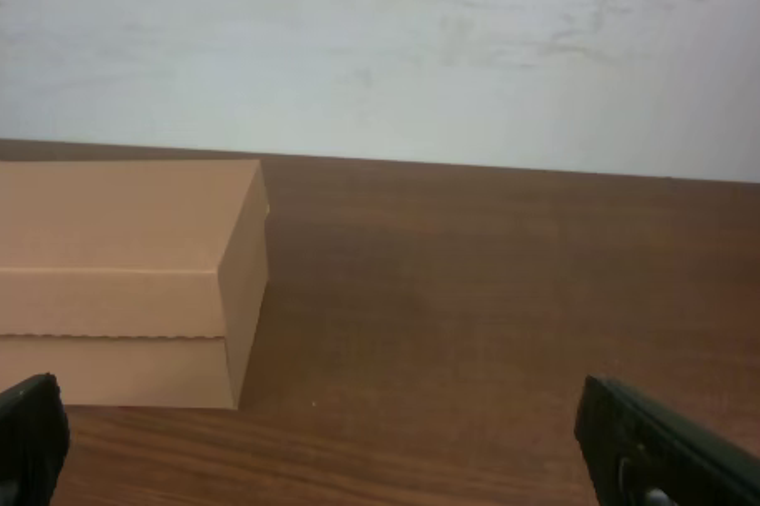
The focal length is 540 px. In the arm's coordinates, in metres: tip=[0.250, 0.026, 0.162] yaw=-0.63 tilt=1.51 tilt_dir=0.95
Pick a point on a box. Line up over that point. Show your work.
Box: pixel (77, 270)
Going straight down, the gripper lands: below the image
Gap right in the image ≈ -0.125 m
Gap up in the image ≈ 0.149 m
Image right, in the arm's axes = (cos(yaw), sin(yaw)) = (cos(-0.63), sin(-0.63)) = (0.808, -0.589)
Image up, in the arm's axes = (-sin(yaw), cos(yaw)) = (0.589, 0.808)
Move = gap right × image right + gap up × image up = -0.125 × (0.808, -0.589) + 0.149 × (0.589, 0.808) = (-0.013, 0.194) m
New position = tip + move = (0.250, 0.026) + (-0.013, 0.194) = (0.237, 0.220) m
Distance to move = √((-0.013)² + 0.194²) = 0.194 m
Lined up before the move (within 0.02 m)? 0.194 ≥ 0.02, so no
